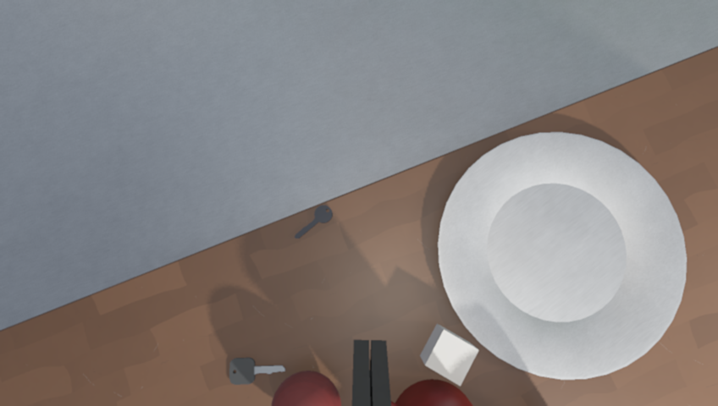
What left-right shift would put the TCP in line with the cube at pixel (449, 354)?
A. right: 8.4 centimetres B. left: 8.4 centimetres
A. right: 8.4 centimetres
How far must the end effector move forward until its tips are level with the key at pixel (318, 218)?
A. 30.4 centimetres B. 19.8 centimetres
A. 30.4 centimetres
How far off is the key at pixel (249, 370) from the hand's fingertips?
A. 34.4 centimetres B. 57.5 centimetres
A. 34.4 centimetres
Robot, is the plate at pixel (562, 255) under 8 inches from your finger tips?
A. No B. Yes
A. No
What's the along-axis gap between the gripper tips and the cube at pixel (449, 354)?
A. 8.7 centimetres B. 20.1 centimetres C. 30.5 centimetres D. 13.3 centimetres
B. 20.1 centimetres
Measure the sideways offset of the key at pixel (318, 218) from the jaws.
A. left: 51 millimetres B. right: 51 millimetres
A. left: 51 millimetres
